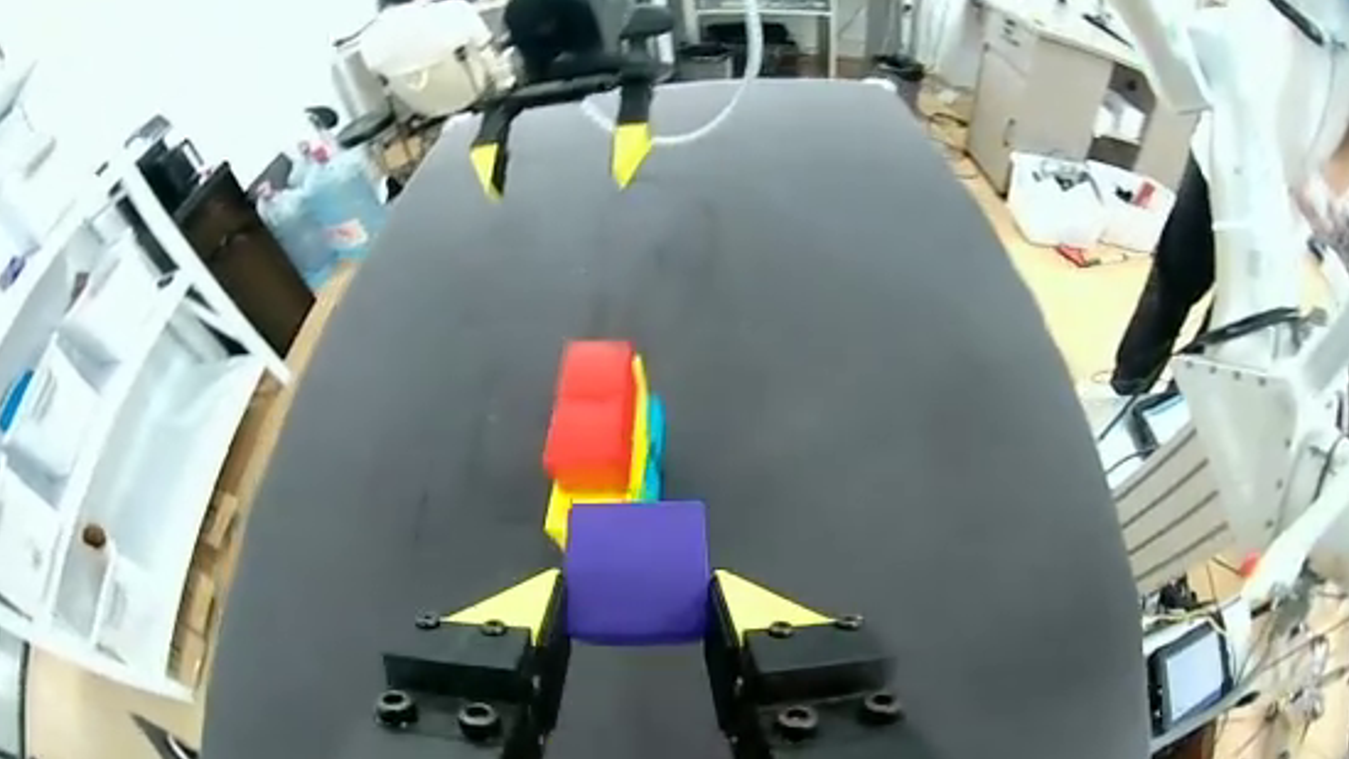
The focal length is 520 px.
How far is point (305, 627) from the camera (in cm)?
28.4
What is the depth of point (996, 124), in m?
1.474
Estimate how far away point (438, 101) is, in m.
1.781
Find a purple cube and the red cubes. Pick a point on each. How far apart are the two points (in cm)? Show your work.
Purple cube: pixel (637, 568), depth ≈ 10.7 cm
Red cubes: pixel (595, 413), depth ≈ 21.4 cm
Difference in the image plane ≈ 3.2 cm
Depth difference = 21.4 - 10.7 = 10.7 cm
Straight-line distance = √(difference in the image plane² + depth difference²) = √(3.2² + 10.7²) = 11.2 cm
